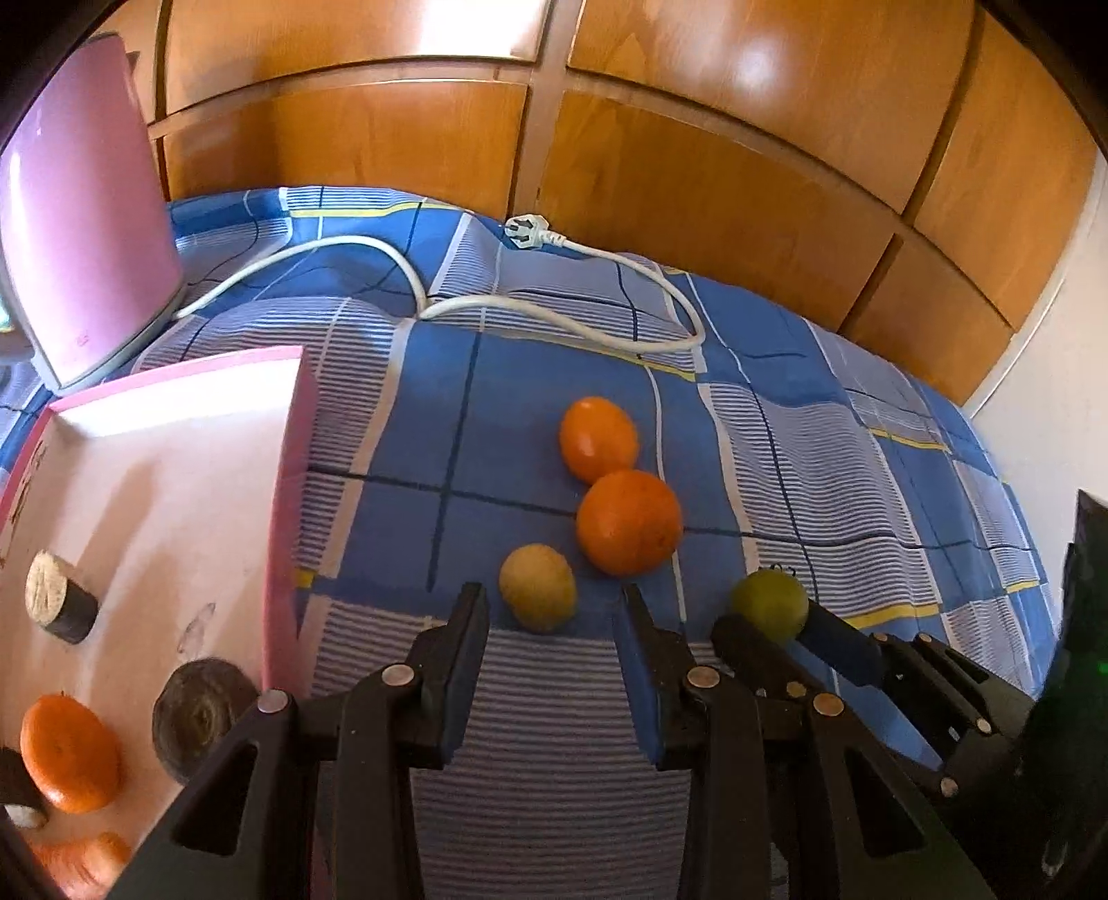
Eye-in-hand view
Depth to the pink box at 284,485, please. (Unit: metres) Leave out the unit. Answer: 0.117
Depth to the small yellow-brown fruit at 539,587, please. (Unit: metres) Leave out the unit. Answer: 0.131
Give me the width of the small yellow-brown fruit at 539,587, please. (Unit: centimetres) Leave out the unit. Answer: 2.4
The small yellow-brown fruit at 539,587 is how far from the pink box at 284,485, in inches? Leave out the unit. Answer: 3.5
